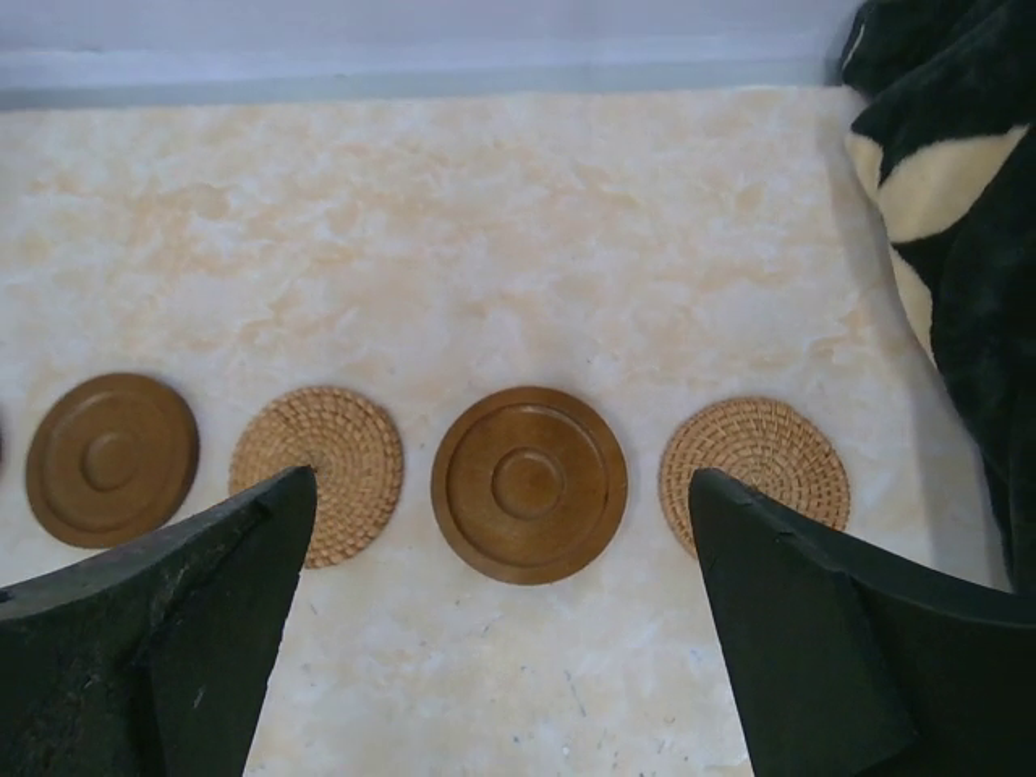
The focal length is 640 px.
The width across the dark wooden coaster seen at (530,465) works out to 107 mm.
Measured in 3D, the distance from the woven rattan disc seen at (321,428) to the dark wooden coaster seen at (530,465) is 128 mm.
